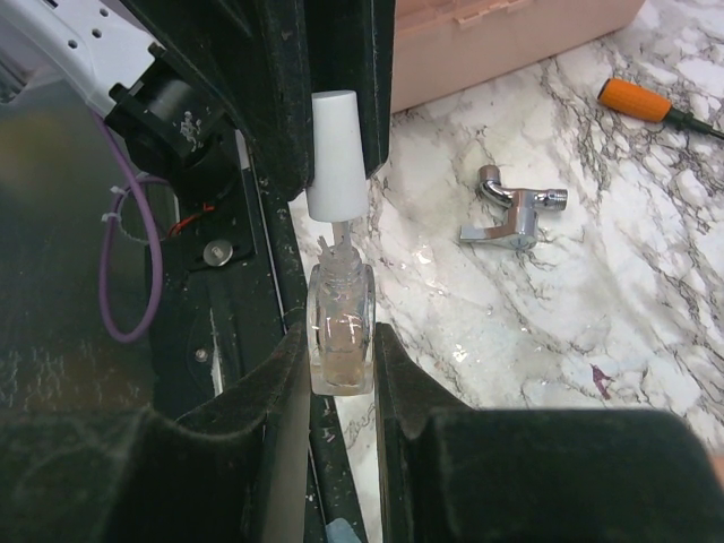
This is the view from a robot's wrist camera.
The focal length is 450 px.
Q1. Work out how far the white cap is from the camera's viewpoint. Answer in meters.
A1. ~0.112 metres

Q2. The orange handle, length end to end in meters?
A2. ~0.064 metres

Q3. Depth estimate for the orange handle, please. Answer in meters.
A3. ~0.431 metres

Q4. What is the true 3D distance from the white cap at <337, 198> to the orange handle at <625, 96> in meters?
A4. ~0.441 metres

